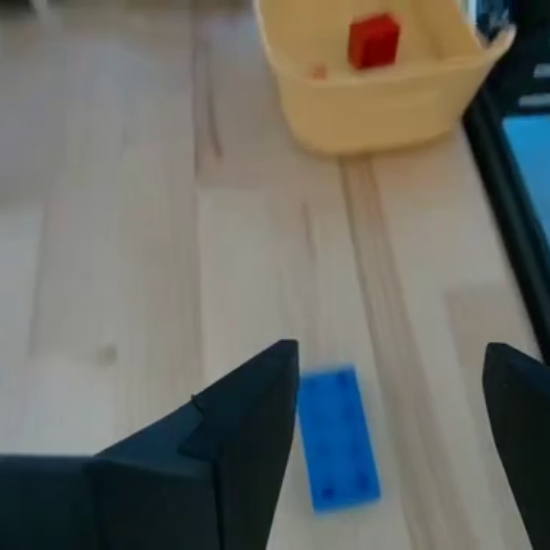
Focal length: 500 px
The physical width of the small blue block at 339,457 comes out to 3 cm.
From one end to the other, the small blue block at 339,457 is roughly 6 cm.
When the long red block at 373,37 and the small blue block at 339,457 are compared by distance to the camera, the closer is the small blue block.
